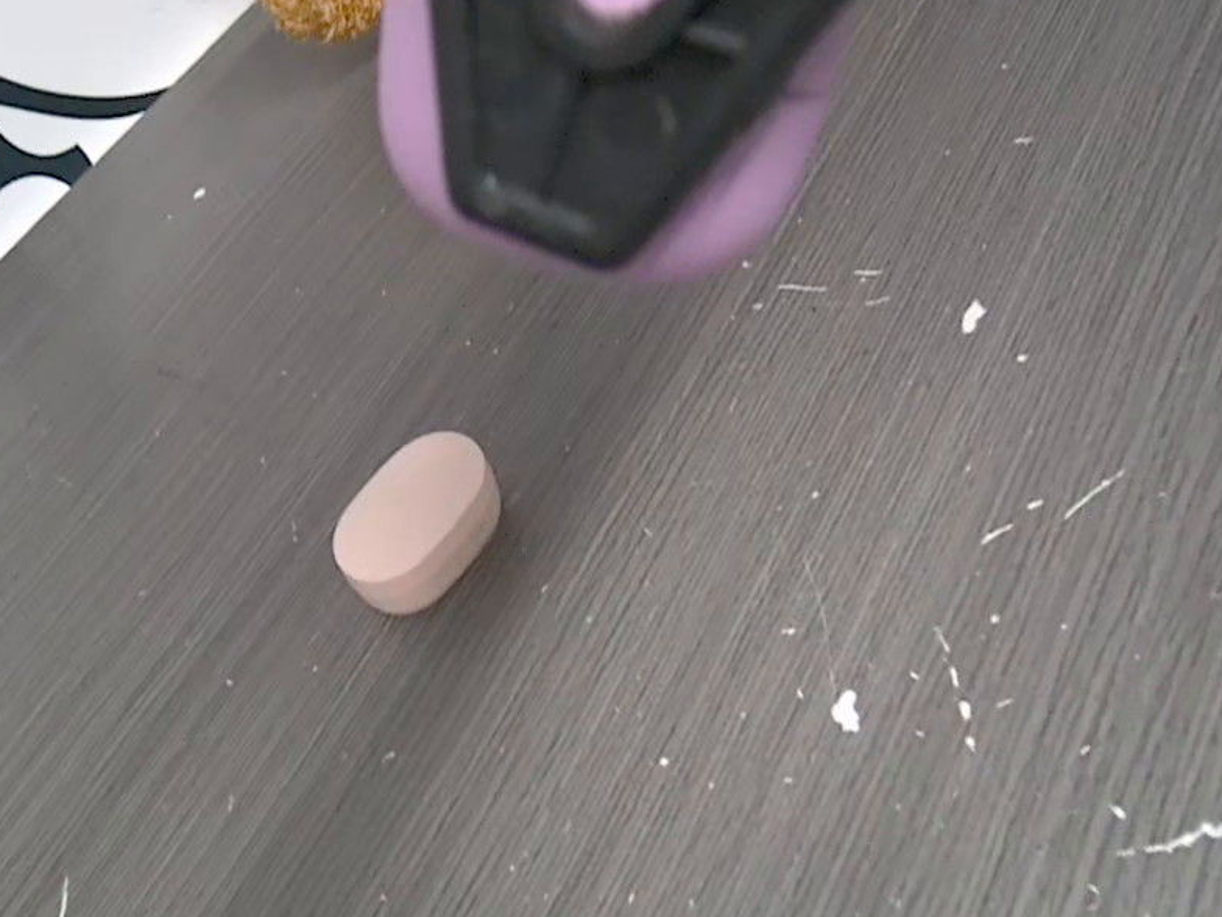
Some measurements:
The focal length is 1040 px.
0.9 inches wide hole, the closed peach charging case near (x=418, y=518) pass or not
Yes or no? No
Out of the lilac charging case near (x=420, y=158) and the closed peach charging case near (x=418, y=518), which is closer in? The lilac charging case is nearer the lens.
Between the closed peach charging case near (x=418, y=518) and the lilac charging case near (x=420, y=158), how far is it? My estimate is 250 millimeters.
